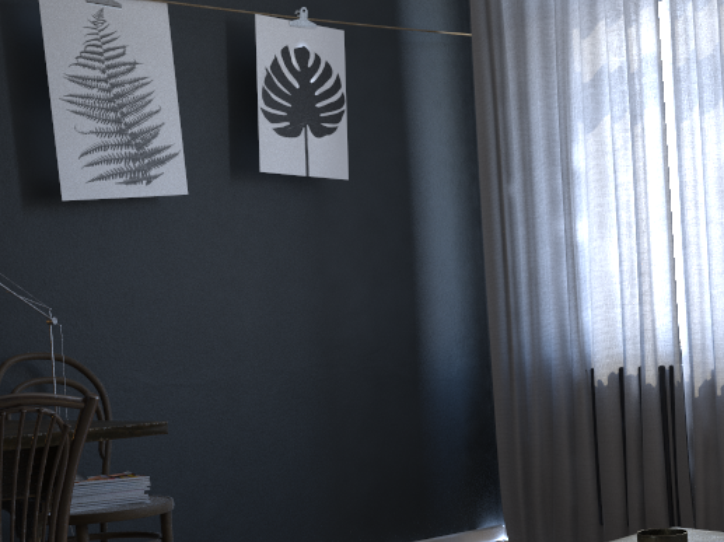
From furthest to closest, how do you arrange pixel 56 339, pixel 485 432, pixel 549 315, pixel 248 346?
1. pixel 485 432
2. pixel 549 315
3. pixel 248 346
4. pixel 56 339

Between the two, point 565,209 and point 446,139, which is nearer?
point 565,209

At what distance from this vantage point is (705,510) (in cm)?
419

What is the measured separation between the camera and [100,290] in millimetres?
4207

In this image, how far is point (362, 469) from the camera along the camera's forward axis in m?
4.82

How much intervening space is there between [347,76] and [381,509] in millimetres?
1708

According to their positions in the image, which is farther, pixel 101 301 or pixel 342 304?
pixel 342 304

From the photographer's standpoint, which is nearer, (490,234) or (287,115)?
(287,115)

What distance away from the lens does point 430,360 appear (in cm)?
509

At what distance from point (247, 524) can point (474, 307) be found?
4.66 feet

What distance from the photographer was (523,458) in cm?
493

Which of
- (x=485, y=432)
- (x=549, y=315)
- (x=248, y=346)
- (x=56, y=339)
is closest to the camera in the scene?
(x=56, y=339)

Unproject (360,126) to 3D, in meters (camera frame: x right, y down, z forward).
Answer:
(0.00, -0.57, 4.97)

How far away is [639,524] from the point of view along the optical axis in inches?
175

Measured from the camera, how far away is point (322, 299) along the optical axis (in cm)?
478

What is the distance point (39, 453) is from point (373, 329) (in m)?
2.13

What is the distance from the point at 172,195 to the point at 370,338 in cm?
100

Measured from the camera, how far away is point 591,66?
464 centimetres

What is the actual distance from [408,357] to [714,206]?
56.4 inches

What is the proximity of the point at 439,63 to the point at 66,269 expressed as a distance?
1917 millimetres

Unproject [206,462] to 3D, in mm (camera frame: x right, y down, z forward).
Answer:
(-551, 681, 4393)

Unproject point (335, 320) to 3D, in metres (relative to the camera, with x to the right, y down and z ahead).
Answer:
(-0.10, 0.19, 4.81)

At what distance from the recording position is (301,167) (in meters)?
4.64
